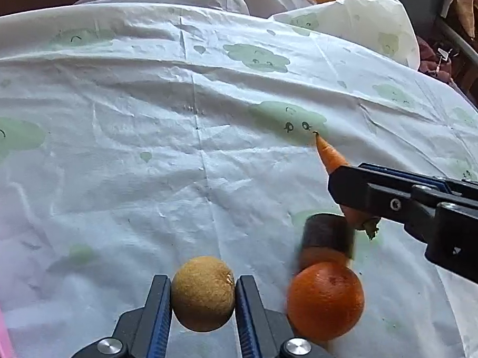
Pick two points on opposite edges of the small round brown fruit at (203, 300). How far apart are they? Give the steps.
Physical size ≈ 2.9 cm
Endpoints: (203, 256), (203, 332)
Apparent size = 332 − 256 = 76 px
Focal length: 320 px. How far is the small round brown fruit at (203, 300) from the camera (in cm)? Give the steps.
Depth = focal length × physical size / apparent size = 320 × 2.9 / 76 = 12.2 cm
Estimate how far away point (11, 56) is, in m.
0.22
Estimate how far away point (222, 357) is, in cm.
14.0
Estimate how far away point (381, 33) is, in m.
0.48
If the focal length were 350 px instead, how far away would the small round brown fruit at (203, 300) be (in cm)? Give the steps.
Depth = focal length × physical size / apparent size = 350 × 2.9 / 76 = 13.4 cm
